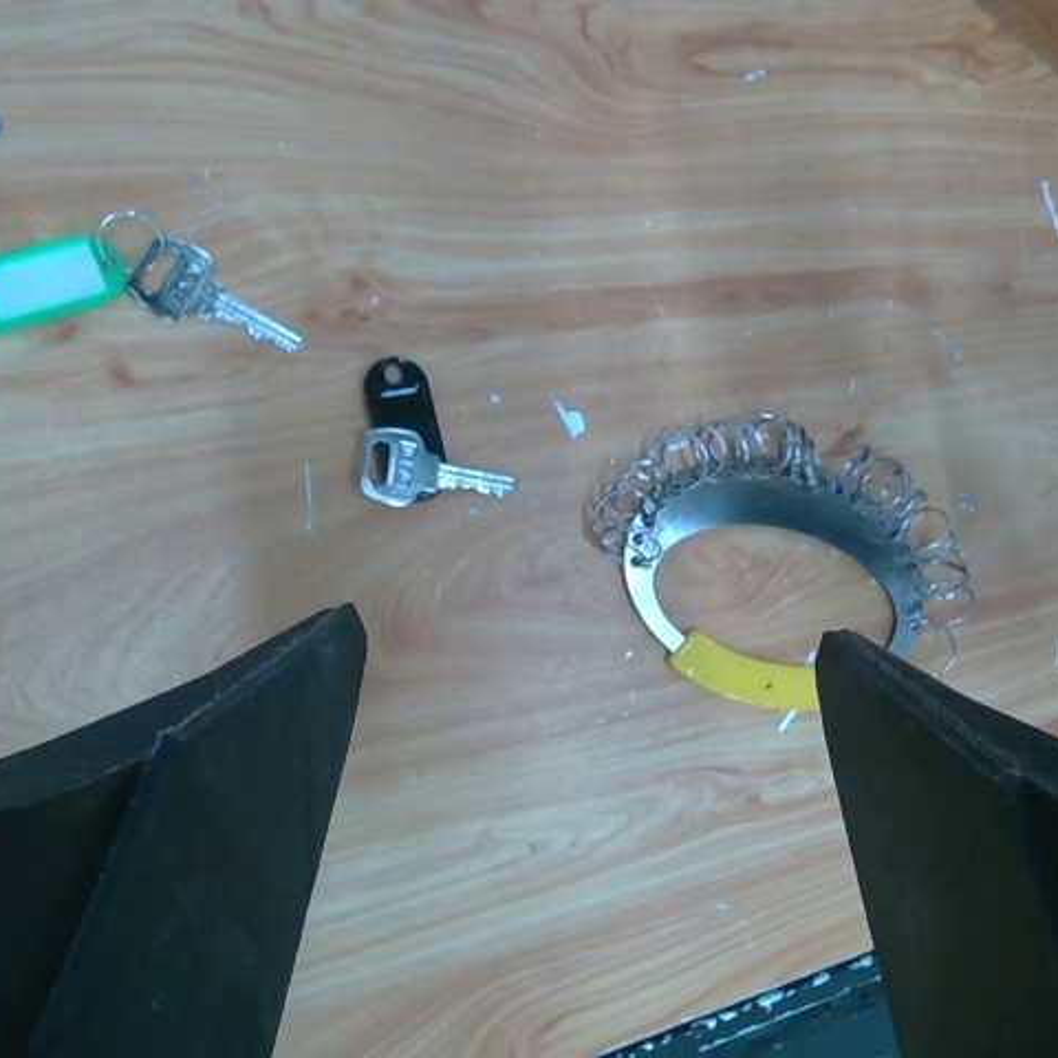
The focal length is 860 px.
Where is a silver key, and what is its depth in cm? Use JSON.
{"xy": [402, 472], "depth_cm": 28.2}
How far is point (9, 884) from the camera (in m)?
0.062
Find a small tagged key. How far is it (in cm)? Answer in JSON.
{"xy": [9, 292], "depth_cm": 24.9}
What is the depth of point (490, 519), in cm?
29.7
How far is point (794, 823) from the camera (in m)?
0.334
